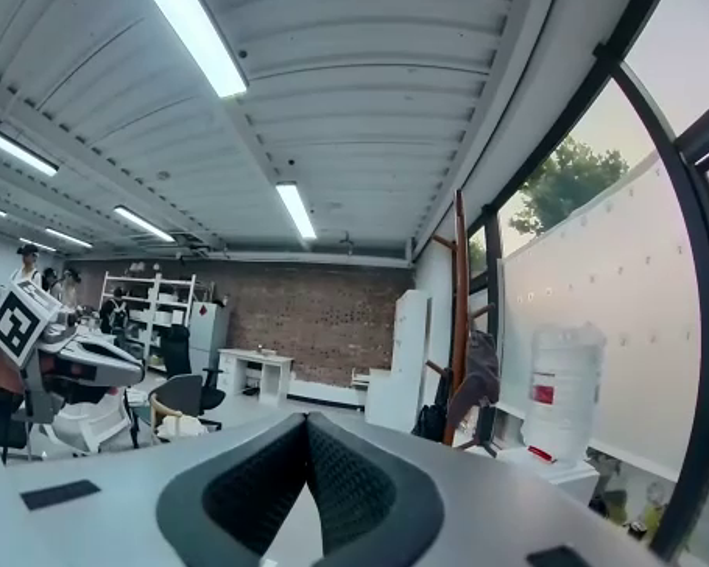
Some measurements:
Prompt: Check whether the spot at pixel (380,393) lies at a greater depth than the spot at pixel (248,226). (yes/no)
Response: No.

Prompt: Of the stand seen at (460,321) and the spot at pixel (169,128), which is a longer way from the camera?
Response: The spot at pixel (169,128).

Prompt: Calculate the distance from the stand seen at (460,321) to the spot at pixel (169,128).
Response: Approximately 2.65m.

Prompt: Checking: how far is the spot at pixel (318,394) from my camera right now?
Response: Approximately 3.75m.

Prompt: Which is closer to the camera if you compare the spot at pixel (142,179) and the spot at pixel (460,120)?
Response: The spot at pixel (460,120).

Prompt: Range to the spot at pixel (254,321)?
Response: Approximately 4.05m.

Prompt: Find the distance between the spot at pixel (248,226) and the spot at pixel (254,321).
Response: Approximately 1.74m.

